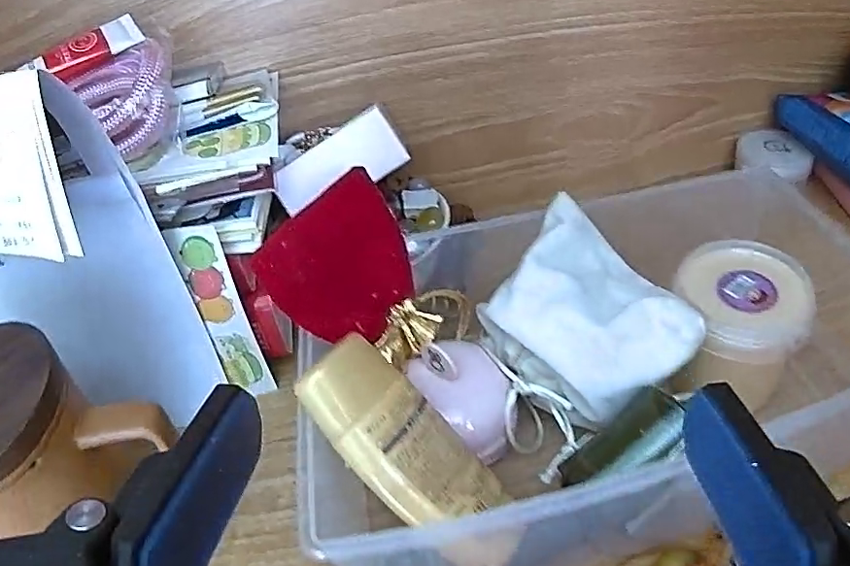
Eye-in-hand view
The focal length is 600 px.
Would turning the camera to the right make the yellow lidded tub @ column 742, row 303 drift toward the edge of the frame?
no
In a selfie-style mirrored version of this photo, is the white cloth bag @ column 592, row 311 on the right side?
no
